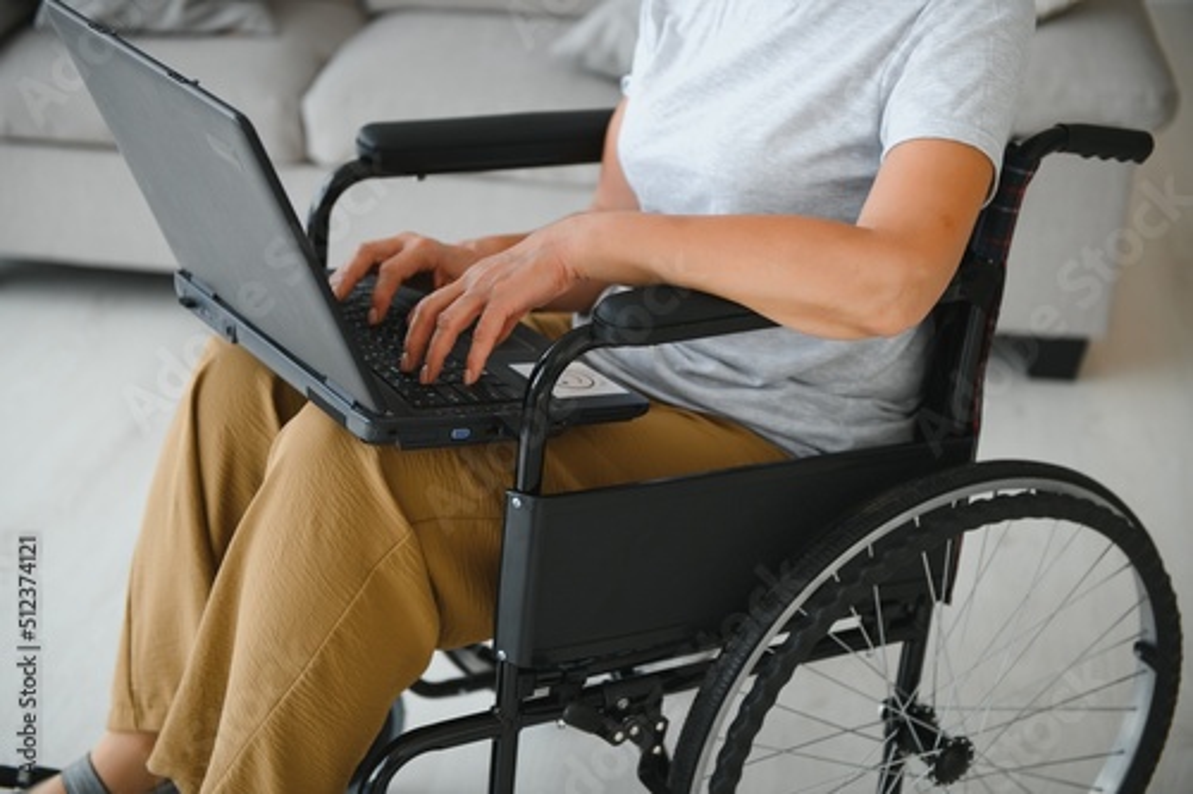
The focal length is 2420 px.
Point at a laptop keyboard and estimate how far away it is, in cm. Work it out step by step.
Location: (406, 382)
Opposite edges: (342, 306), (516, 401)
Apparent size = sqrt((516 - 342)**2 + (401 - 306)**2) = 198 px
Real size ~ 19.9 cm
Depth = focal length * real size / apparent size = 2420 * 19.9 / 198 = 243.2 cm
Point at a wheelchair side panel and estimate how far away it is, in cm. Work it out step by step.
Location: (674, 549)
Opposite edges: (497, 621), (969, 444)
Apparent size = sqrt((969 - 497)**2 + (621 - 444)**2) = 504 px
Real size ~ 49.3 cm
Depth = focal length * real size / apparent size = 2420 * 49.3 / 504 = 236.7 cm
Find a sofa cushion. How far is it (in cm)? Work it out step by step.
Location: (442, 75)
Opposite edges: (306, 96), (612, 82)
Apparent size = sqrt((612 - 306)**2 + (96 - 82)**2) = 306 px
Real size ~ 51.1 cm
Depth = focal length * real size / apparent size = 2420 * 51.1 / 306 = 404.1 cm
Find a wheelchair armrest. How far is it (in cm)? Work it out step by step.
Location: (459, 153)
Opposite edges: (316, 194), (612, 115)
Apparent size = sqrt((612 - 316)**2 + (194 - 115)**2) = 306 px
Real size ~ 34.3 cm
Depth = focal length * real size / apparent size = 2420 * 34.3 / 306 = 271.3 cm
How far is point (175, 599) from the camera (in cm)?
254.1
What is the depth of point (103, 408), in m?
3.841
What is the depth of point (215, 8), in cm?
420.8
